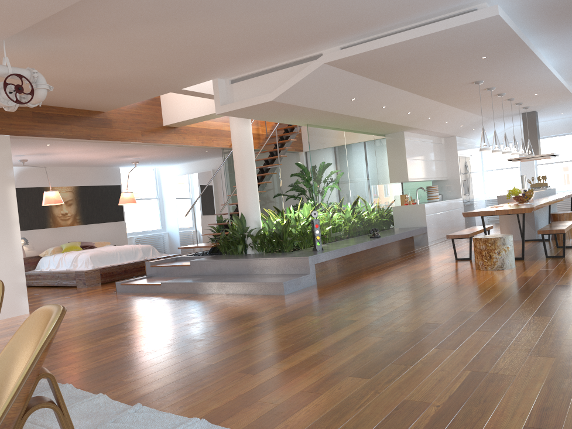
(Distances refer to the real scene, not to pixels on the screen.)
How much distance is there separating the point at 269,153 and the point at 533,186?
5999mm

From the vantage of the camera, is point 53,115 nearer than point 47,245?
Yes

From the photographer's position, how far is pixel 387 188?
10.3m

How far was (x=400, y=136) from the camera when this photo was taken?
1024 centimetres

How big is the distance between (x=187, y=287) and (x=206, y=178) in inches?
231

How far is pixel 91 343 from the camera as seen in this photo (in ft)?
14.9

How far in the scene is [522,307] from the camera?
4.26 meters

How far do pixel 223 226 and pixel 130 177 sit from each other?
4446 mm

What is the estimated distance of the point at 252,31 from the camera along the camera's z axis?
4941mm

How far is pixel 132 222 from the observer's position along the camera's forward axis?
12.7 m

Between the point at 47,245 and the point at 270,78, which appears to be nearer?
the point at 270,78

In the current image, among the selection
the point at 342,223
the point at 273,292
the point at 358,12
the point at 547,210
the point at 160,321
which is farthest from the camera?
the point at 547,210

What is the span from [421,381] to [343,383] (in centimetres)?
43

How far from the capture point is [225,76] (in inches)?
255

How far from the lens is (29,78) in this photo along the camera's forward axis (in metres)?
4.63

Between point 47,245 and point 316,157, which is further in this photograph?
point 47,245

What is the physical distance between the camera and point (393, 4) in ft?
15.1

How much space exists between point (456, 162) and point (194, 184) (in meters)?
6.29

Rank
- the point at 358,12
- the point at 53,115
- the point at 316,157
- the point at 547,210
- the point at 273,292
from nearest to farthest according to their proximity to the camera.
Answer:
1. the point at 358,12
2. the point at 273,292
3. the point at 53,115
4. the point at 316,157
5. the point at 547,210

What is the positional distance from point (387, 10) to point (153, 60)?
247 centimetres

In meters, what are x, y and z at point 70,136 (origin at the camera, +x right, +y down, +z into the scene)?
(-3.01, -1.10, 7.27)

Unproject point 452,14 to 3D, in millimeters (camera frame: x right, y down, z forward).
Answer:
(1589, -1907, 4956)

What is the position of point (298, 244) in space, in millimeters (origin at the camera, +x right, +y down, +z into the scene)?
(198, 470, 8007)
